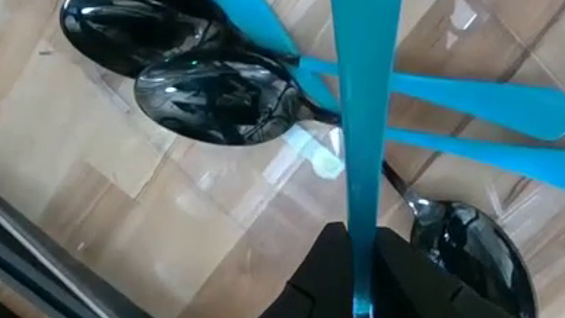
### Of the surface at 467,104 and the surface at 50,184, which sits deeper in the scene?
That would be the surface at 50,184.

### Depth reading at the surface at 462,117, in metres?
Maybe 0.192 metres.

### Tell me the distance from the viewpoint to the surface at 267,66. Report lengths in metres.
I'd estimate 0.192 metres.

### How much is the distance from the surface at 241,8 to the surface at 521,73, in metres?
About 0.118 metres, straight-line.

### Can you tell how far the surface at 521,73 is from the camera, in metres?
0.183 metres, roughly.

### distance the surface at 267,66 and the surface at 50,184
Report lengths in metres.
Somewhere around 0.132 metres.

